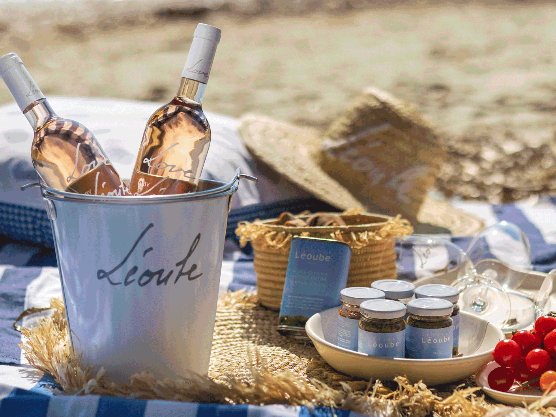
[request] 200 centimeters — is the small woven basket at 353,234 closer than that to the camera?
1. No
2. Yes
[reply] 2
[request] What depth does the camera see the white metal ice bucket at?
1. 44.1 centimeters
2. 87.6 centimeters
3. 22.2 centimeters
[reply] 2
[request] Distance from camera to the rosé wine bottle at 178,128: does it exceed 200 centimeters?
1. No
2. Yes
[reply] 1
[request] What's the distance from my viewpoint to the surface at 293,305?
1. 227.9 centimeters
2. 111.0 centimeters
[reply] 2
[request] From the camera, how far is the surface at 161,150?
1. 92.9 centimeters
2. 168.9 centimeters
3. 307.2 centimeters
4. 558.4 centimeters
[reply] 1
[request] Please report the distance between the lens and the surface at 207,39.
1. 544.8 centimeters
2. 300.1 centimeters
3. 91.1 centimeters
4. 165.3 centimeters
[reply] 3
